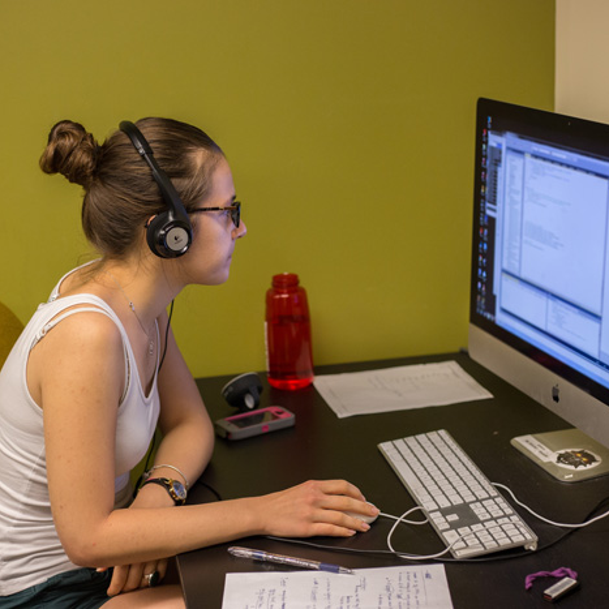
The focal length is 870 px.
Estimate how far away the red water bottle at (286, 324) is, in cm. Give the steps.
Edges: (284, 273), (291, 390)
Physical size ≈ 24.4 cm
Apparent size = sqrt((291 - 284)^2 + (390 - 273)^2) = 117 px
Depth = focal length * physical size / apparent size = 870 * 24.4 / 117 = 181.4 cm
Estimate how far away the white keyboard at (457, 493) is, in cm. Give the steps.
Edges: (378, 445), (536, 548)
Physical size ≈ 27.6 cm
Apparent size = sqrt((536 - 378)^2 + (548 - 445)^2) = 189 px
Depth = focal length * physical size / apparent size = 870 * 27.6 / 189 = 127.0 cm
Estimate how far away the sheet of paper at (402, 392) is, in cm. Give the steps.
Edges: (321, 398), (475, 380)
Physical size ≈ 31.4 cm
Apparent size = sqrt((475 - 321)^2 + (398 - 380)^2) = 155 px
Depth = focal length * physical size / apparent size = 870 * 31.4 / 155 = 176.2 cm
